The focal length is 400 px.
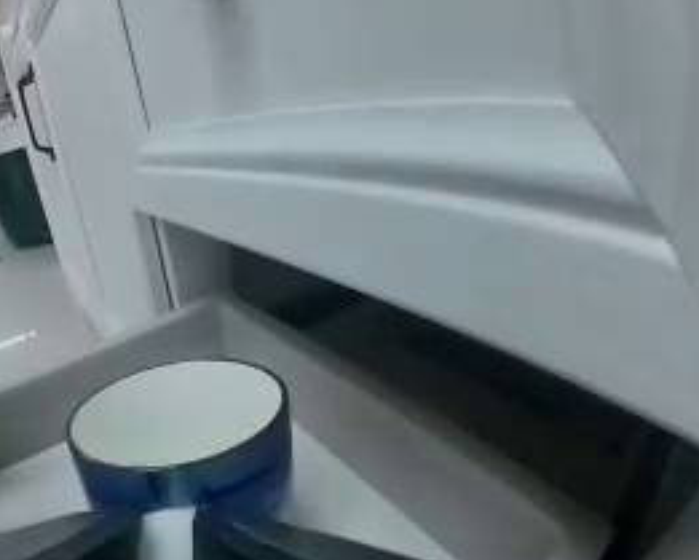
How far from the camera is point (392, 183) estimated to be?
0.110m

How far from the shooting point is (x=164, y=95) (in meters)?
0.189

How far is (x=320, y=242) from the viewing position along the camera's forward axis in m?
0.137

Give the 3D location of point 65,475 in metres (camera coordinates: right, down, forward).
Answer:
(-0.160, 0.119, 0.181)

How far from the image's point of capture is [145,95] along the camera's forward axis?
0.666 ft

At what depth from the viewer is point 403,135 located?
0.343 feet

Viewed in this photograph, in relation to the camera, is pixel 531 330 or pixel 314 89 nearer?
pixel 531 330

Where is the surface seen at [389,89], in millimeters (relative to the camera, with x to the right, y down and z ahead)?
(12, -48, 106)

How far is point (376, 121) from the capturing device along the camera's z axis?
0.110 m

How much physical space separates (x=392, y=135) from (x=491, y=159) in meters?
0.027

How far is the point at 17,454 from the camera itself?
0.179m

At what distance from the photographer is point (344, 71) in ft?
0.371

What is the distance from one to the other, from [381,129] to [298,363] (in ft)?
0.557

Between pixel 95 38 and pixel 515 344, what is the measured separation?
29.7cm

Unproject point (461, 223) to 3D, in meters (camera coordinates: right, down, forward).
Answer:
(0.026, -0.013, 0.099)

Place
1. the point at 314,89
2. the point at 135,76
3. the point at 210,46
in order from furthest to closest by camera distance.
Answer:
the point at 135,76 > the point at 210,46 > the point at 314,89

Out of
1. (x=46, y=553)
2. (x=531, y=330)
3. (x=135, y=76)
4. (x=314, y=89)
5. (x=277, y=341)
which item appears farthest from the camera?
(x=277, y=341)

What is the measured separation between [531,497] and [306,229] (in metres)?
0.137

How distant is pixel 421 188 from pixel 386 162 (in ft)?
0.038

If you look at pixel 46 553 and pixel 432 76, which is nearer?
pixel 46 553

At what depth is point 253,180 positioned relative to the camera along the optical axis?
0.150 m

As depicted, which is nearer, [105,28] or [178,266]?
[105,28]

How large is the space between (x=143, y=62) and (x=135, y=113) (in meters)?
0.039
